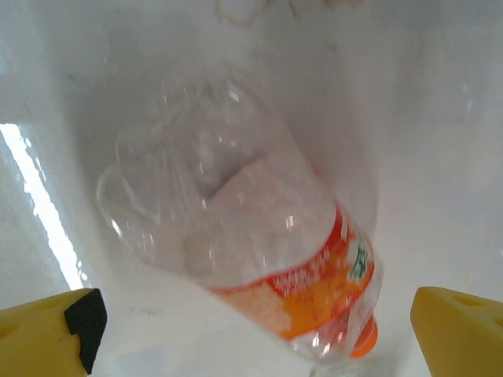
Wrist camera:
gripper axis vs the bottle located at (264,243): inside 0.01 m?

no

